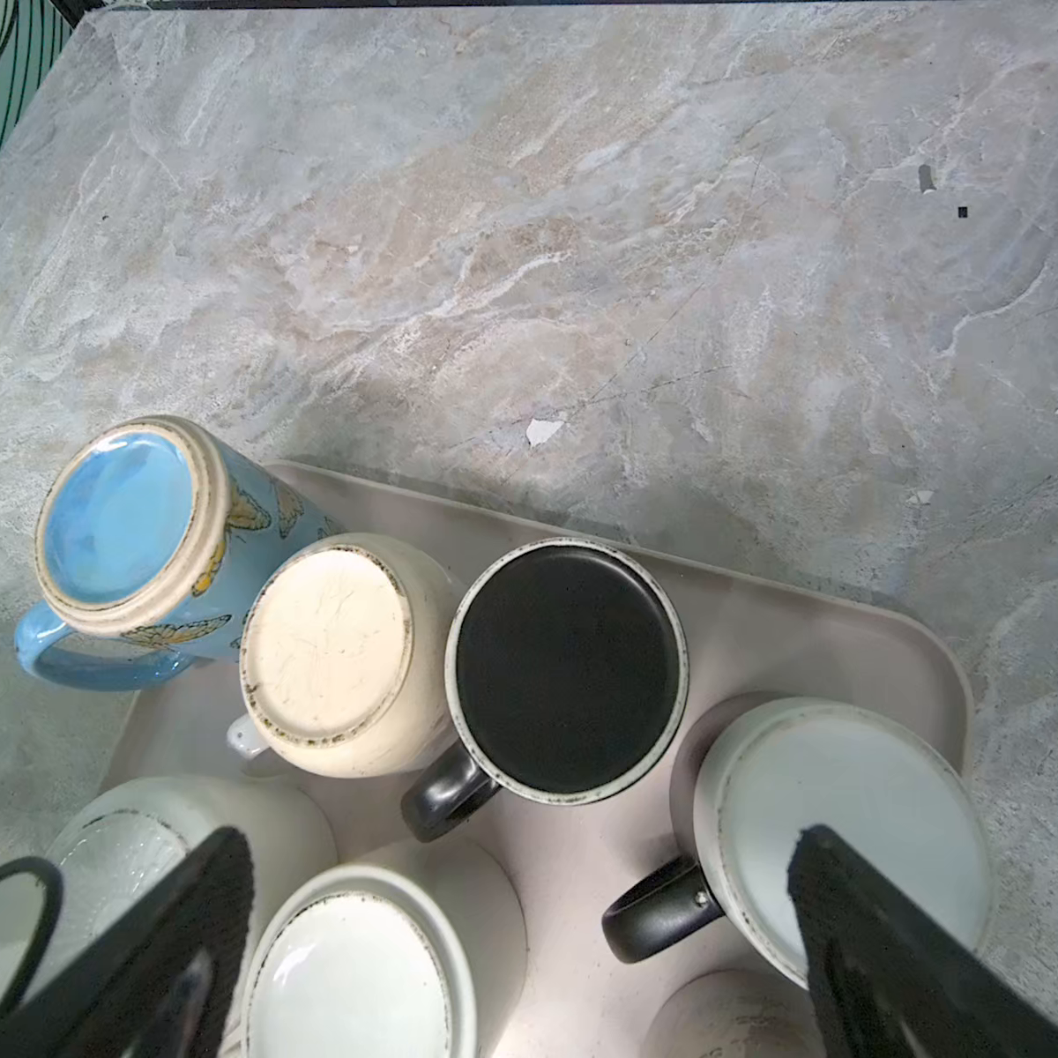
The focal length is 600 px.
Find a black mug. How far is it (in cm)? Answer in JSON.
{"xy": [566, 664], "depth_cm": 19.3}
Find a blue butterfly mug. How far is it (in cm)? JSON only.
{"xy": [132, 532], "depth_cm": 22.4}
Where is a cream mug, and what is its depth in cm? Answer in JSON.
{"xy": [328, 642], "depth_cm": 21.8}
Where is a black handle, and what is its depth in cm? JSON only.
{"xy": [665, 912], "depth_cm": 19.3}
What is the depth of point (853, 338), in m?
0.31
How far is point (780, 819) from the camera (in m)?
0.16
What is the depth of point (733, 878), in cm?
15.8
